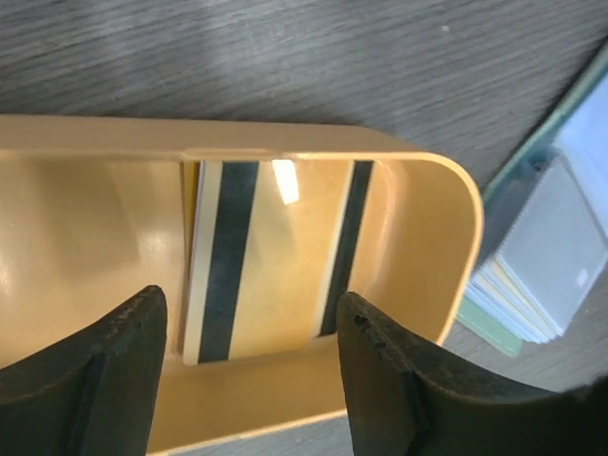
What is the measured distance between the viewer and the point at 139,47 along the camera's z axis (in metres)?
0.136

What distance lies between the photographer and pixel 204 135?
0.128 meters

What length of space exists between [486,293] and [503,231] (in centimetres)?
3.2

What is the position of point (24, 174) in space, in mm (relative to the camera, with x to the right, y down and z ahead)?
(-81, -16, 132)

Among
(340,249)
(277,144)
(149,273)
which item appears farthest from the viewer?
(340,249)

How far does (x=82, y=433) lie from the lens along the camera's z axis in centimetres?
7.3

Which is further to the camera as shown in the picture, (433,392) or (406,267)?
(406,267)

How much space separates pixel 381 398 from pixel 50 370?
0.061 m

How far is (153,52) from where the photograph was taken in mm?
138

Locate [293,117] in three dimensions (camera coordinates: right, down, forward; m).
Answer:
(-0.004, -0.039, 0.169)

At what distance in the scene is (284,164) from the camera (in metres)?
0.164

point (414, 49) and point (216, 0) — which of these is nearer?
point (216, 0)

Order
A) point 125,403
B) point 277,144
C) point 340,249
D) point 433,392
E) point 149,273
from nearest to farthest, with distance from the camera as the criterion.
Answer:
point 433,392, point 125,403, point 277,144, point 149,273, point 340,249

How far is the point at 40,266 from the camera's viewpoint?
0.144 metres

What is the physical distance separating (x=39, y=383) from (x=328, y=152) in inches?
3.41

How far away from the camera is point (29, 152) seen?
94mm

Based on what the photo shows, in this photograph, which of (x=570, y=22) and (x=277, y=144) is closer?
(x=277, y=144)

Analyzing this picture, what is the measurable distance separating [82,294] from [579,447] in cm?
14.8

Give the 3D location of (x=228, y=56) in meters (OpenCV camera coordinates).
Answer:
(-0.024, -0.054, 0.149)

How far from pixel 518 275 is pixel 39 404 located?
0.213 m

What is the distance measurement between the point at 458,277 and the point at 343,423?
124 mm

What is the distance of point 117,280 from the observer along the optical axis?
15.8cm

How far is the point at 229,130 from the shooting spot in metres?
0.138
